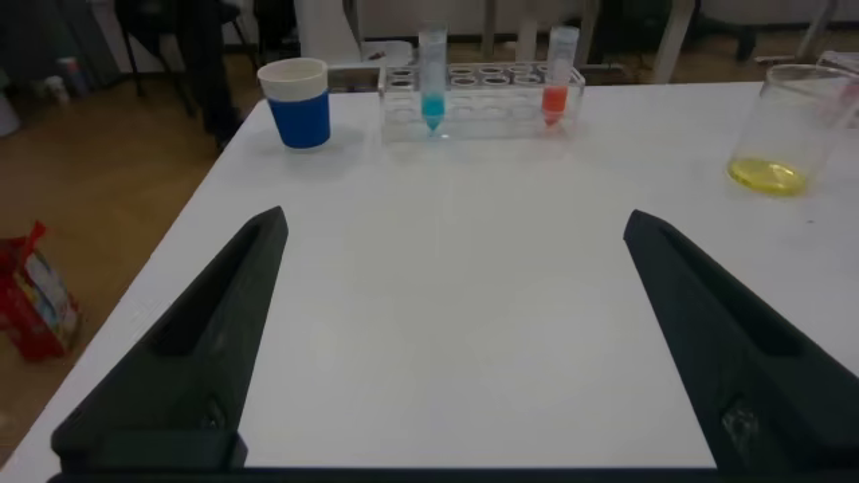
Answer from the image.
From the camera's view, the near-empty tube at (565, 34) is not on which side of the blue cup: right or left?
left
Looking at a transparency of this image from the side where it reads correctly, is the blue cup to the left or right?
left
